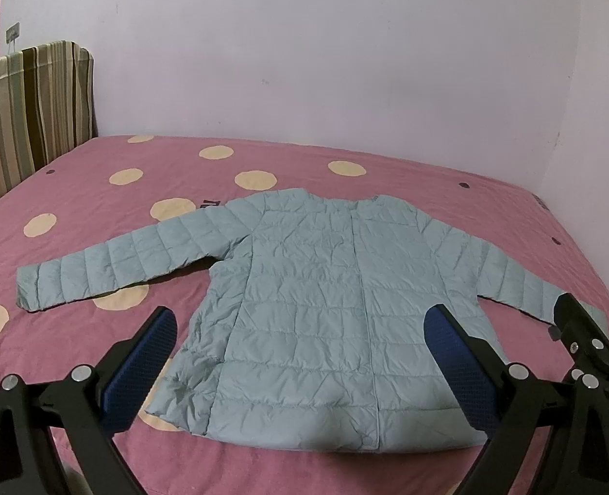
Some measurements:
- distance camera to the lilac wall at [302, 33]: 72 centimeters
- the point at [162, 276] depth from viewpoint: 43 centimeters
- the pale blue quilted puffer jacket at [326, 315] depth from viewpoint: 39 centimeters
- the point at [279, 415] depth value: 27 centimeters
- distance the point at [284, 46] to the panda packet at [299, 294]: not found
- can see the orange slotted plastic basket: no
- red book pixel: not in the image
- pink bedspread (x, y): [74, 194]
